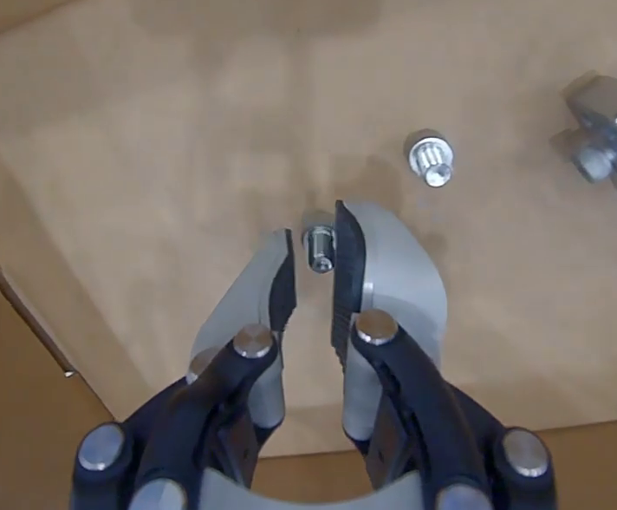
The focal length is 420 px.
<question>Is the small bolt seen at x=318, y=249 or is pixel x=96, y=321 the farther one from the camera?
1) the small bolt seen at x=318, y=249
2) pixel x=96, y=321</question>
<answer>2)</answer>
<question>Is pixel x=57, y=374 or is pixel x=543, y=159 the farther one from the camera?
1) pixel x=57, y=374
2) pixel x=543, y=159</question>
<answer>1)</answer>
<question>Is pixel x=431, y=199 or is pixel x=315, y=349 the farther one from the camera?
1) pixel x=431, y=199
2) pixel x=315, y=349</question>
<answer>2)</answer>
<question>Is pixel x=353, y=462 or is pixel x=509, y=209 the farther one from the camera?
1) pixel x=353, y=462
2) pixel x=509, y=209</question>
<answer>1)</answer>
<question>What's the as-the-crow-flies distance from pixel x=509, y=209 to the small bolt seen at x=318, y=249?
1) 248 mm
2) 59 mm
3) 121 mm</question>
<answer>2)</answer>
